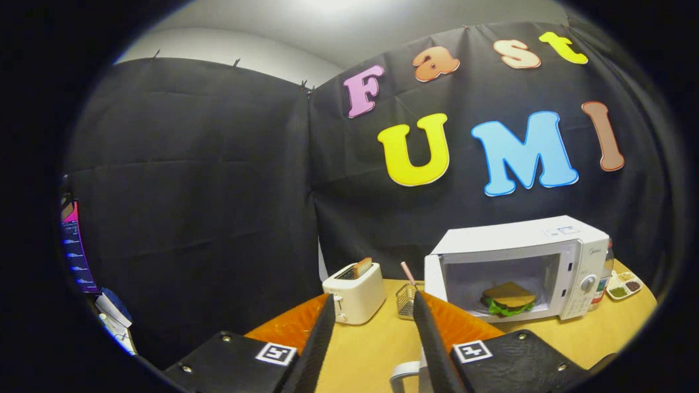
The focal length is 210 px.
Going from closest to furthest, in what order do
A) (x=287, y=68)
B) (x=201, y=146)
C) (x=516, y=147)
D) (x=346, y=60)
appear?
(x=516, y=147) → (x=201, y=146) → (x=287, y=68) → (x=346, y=60)

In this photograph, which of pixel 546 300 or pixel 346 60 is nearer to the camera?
pixel 546 300

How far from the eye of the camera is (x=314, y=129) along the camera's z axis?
3.918 ft

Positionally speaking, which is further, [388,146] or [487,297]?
[388,146]

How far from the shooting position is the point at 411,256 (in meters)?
0.812

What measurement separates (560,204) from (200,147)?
1380 mm

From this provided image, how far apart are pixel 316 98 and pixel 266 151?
56.5cm

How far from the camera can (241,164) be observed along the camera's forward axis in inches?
34.65

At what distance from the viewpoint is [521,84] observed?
50.7 centimetres

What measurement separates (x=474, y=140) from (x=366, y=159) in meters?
0.480

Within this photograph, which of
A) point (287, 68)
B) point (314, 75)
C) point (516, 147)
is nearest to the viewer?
point (516, 147)

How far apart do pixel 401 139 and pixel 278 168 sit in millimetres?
596

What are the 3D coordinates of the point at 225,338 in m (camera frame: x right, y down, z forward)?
(-0.063, 0.074, 0.066)

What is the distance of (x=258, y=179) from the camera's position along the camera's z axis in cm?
93.0

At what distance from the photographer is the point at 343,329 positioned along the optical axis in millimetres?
501

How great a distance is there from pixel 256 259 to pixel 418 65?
1267mm

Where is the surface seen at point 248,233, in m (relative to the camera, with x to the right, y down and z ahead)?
(-0.440, 0.172, 0.845)

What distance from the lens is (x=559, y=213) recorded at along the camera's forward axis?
44.3cm

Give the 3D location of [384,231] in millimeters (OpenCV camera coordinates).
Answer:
(149, 173, 894)

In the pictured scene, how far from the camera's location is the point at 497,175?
605 millimetres

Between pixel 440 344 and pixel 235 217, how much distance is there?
917 millimetres

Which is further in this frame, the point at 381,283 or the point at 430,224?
the point at 430,224

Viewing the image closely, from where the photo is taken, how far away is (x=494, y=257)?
1.051ft
